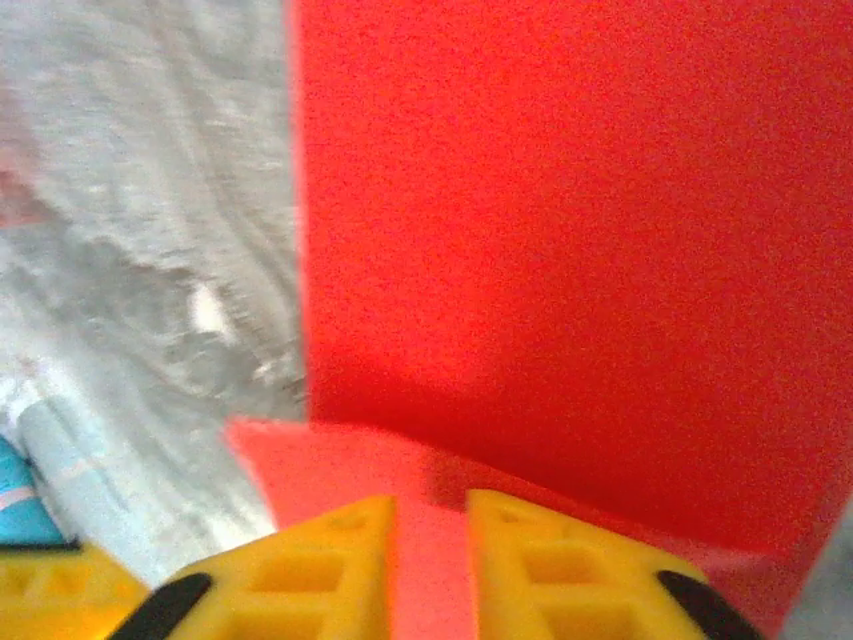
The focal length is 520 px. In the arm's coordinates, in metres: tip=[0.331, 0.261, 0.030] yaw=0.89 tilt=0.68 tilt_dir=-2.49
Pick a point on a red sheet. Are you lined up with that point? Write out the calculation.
Red sheet: at (573, 240)
Where the gripper would land if lowered vertically: (473, 484)
Offset right in the picture ≈ 0.018 m
Offset up in the picture ≈ 0.049 m
Picture right, in the arm's axes = (cos(yaw), sin(yaw)) = (cos(0.89), sin(0.89)) = (0.629, 0.777)
Picture up, in the arm's axes = (-sin(yaw), cos(yaw)) = (-0.777, 0.629)
Move = offset right · picture right + offset up · picture up = 0.018 · (0.629, 0.777) + 0.049 · (-0.777, 0.629) = (-0.027, 0.045) m
New position = tip + move = (0.331, 0.261) + (-0.027, 0.045) = (0.304, 0.306) m
Length of the move = √((-0.027)² + 0.045²) = 0.052 m
Lined up (within 0.02 m)? 0.052 ≥ 0.02, so no
